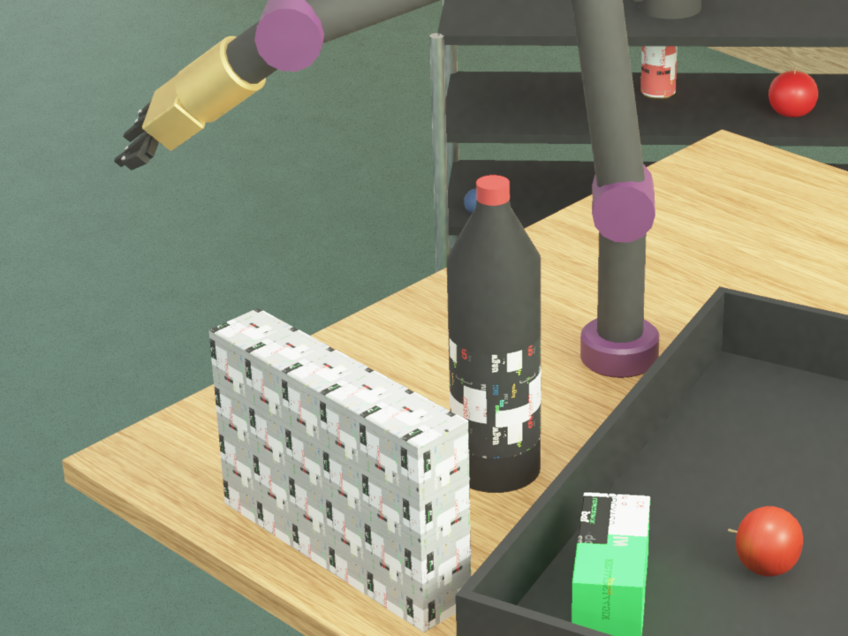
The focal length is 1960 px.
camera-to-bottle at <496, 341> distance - 1.8 m
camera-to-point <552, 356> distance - 2.1 m
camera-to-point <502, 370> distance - 1.8 m
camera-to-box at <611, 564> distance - 1.7 m
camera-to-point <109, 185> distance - 4.2 m
